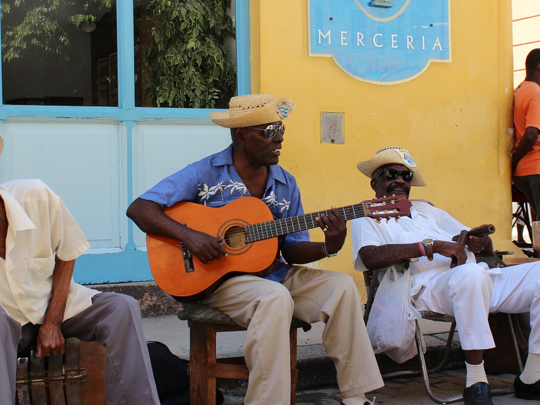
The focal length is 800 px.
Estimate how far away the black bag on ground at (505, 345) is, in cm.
444.1
